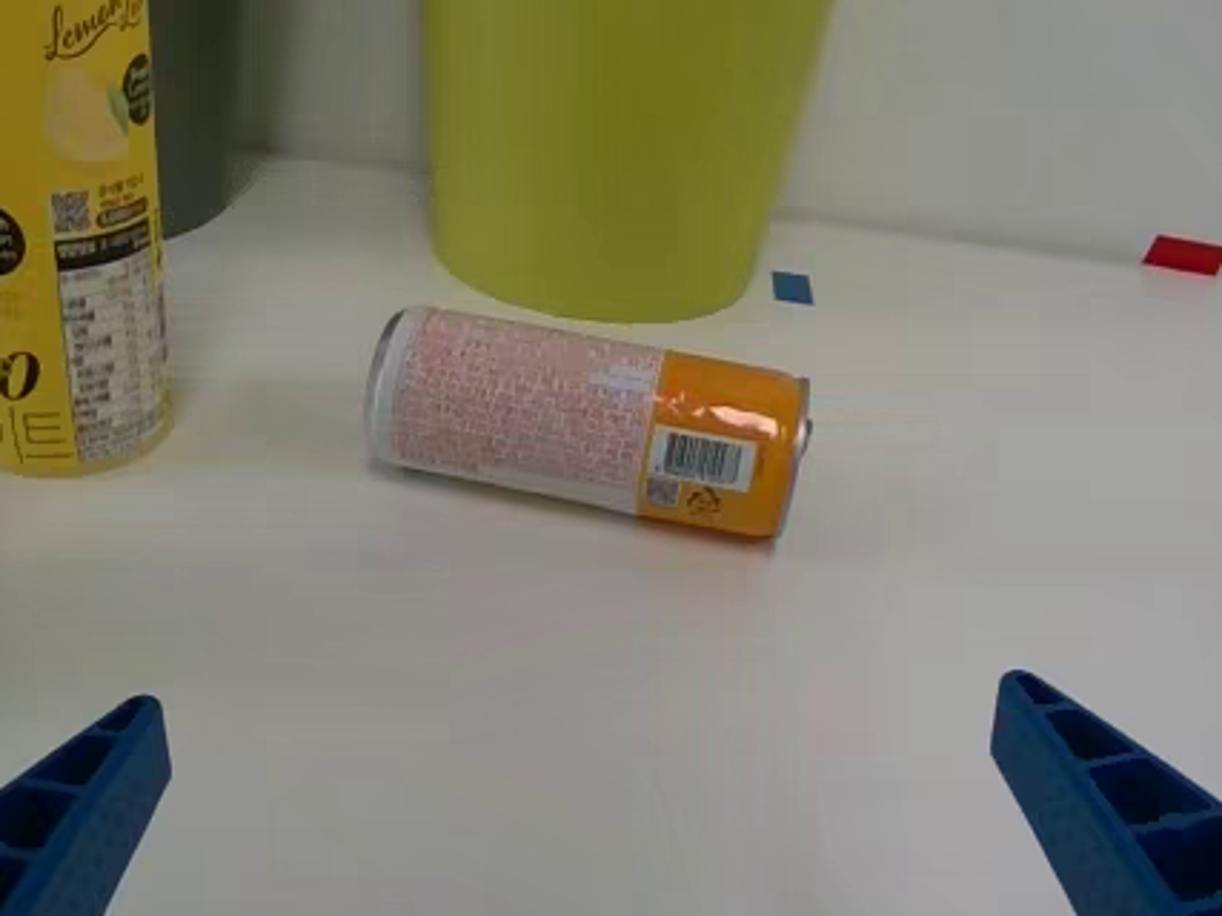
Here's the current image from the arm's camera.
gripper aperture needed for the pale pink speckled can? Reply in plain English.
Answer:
The pale pink speckled can measures 0.053 meters across.
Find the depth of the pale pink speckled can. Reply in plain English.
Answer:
The image puts the pale pink speckled can at a depth of 0.336 meters.
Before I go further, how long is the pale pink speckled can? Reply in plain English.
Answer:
Judging from the image, the pale pink speckled can is about 0.132 meters long.
